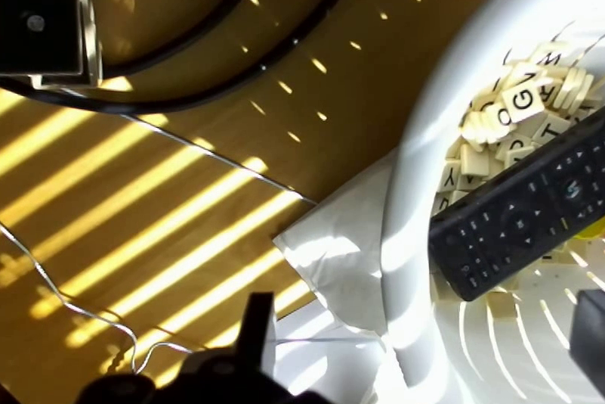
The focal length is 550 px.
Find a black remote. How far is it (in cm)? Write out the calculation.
Location: (600, 164)
Edges: (534, 152), (583, 228)
Span in pixels = √((583 - 534)² + (228 - 152)²) = 90 px
Physical span ≈ 5.5 cm
Distance from the camera = focal length × physical span / span in pixels = 550 × 5.5 / 90 = 33.6 cm
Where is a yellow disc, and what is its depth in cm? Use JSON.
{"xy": [593, 232], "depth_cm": 35.2}
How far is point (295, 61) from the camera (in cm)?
33.4
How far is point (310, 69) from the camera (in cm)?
33.6
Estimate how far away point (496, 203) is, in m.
0.312
